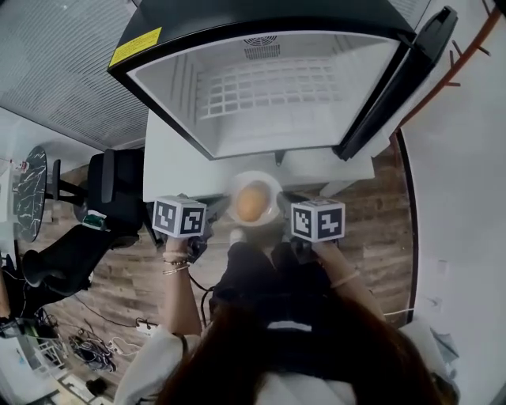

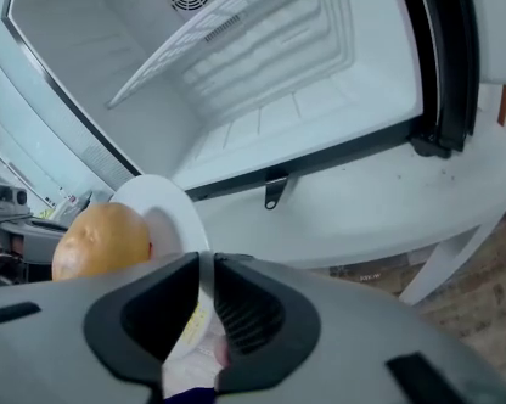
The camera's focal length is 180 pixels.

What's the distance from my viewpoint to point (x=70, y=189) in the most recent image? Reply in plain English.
I'd say 146.2 centimeters.
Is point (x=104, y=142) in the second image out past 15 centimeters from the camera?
yes
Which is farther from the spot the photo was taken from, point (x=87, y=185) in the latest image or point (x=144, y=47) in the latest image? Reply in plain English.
Probably point (x=87, y=185) in the latest image.
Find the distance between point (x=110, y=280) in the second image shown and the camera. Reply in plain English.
Looks like 6.4 centimeters.
